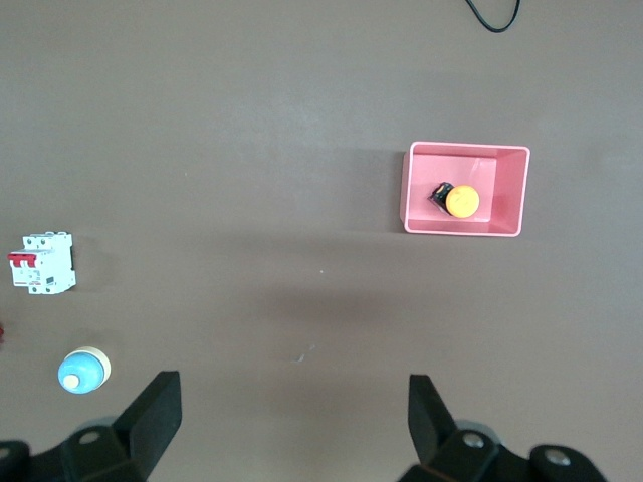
Depth-wise, which is further back, the pink bin or the yellow button? pink bin
Would you mind estimating how wide the yellow button is? In cm, please. Digits only. 3.8
